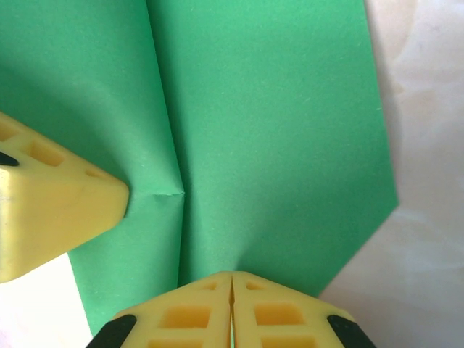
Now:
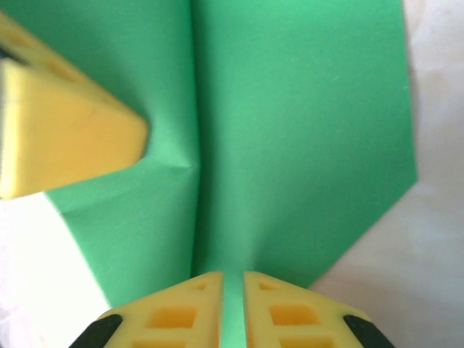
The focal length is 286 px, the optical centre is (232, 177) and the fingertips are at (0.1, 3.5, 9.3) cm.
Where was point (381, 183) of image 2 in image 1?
[362, 207]
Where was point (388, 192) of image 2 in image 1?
[369, 217]
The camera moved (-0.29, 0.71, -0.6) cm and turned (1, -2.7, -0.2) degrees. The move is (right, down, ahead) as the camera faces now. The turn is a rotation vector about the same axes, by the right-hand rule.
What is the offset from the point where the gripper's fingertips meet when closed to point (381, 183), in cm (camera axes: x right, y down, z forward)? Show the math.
In image 1: (362, 207)
Lens distortion: small
Without the rotation = (362, 207) rotated by (-1, 2.7, 0.2) degrees = (379, 213)
Shift in y = 213 - 183 = 30 px
Pixels from centre = 213 - 177 = 36 px
Depth = (focal length * move down - pixels from centre * move ahead) / shift = (286 * 0.71 - 36 * (-0.6)) / 30 = (203.06 - (-21.6)) / 30 = 224.66 / 30 = 7.5 cm
Right of the camera = (x - centre x) * depth / focal length = (381 - 232) * 7.5 / 286 = 3.9 cm
Down from the camera = (y - centre y) * depth / focal length = (183 - 177) * 7.5 / 286 = 0.2 cm
Offset = (right, down, depth) - fingertips = (3.9, 0.2, 7.5) - (0.1, 3.5, 9.3) = (3.8, -3.3, -1.8) cm
Between the fingers? no
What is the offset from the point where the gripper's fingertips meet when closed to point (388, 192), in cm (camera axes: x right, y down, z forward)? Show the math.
In image 1: (369, 217)
Lens distortion: small
Without the rotation = (369, 217) rotated by (-1, 2.7, 0.2) degrees = (386, 224)
Shift in y = 224 - 192 = 32 px
Pixels from centre = 224 - 177 = 47 px
Depth = (focal length * move down - pixels from centre * move ahead) / shift = (286 * 0.71 - 47 * (-0.6)) / 32 = (203.06 - (-28.2)) / 32 = 231.26 / 32 = 7.2 cm
Right of the camera = (x - centre x) * depth / focal length = (388 - 232) * 7.2 / 286 = 3.9 cm
Down from the camera = (y - centre y) * depth / focal length = (192 - 177) * 7.2 / 286 = 0.4 cm
Offset = (right, down, depth) - fingertips = (3.9, 0.4, 7.2) - (0.1, 3.5, 9.3) = (3.8, -3.1, -2.1) cm
Between the fingers? no
